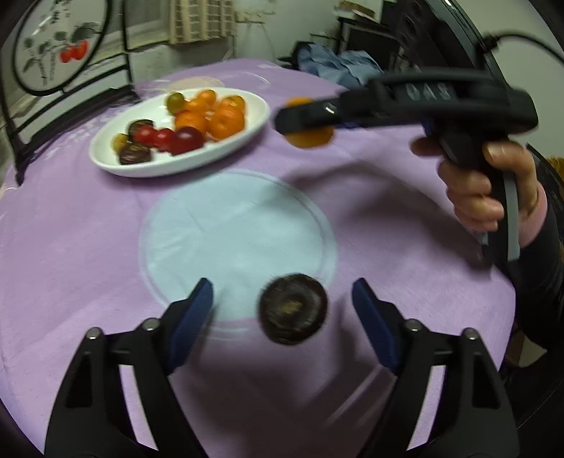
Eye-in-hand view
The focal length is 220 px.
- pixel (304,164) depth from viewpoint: 23.7 cm
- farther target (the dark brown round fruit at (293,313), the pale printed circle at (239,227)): the pale printed circle
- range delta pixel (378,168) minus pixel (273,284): 12.1 cm
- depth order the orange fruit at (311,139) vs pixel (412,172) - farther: pixel (412,172)
